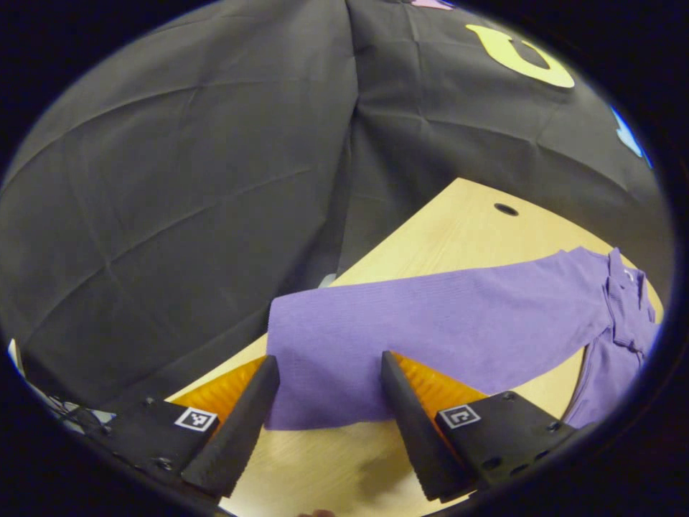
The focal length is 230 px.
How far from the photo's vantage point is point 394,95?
64.6cm

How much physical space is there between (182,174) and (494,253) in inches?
26.96

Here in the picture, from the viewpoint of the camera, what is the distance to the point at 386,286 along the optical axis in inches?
8.73

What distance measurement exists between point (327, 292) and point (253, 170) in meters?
0.57

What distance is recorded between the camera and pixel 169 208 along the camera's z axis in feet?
1.44

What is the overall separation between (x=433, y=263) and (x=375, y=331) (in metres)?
0.13

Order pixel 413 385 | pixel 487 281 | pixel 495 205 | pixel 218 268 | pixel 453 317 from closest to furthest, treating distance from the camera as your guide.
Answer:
pixel 413 385 → pixel 453 317 → pixel 487 281 → pixel 495 205 → pixel 218 268

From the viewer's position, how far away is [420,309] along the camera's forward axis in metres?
0.20

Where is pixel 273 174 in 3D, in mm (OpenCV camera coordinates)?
(-221, -307, 661)

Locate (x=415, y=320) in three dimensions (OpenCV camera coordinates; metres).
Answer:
(0.064, 0.062, 0.189)

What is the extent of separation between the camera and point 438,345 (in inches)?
6.61

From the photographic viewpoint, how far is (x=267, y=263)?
2.536ft

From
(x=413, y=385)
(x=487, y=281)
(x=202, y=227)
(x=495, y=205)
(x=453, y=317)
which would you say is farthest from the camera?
(x=202, y=227)

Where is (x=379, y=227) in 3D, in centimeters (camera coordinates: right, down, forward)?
(16.1, -15.9, 103.9)

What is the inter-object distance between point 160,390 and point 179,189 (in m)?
0.78

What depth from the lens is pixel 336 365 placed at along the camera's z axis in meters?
0.15

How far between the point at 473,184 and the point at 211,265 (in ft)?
2.64

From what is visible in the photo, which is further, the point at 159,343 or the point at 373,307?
the point at 159,343

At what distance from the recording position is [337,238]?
3.591ft

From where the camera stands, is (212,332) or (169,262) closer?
(169,262)

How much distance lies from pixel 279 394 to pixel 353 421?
0.06 m

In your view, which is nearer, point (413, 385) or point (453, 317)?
point (413, 385)

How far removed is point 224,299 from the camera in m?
0.67
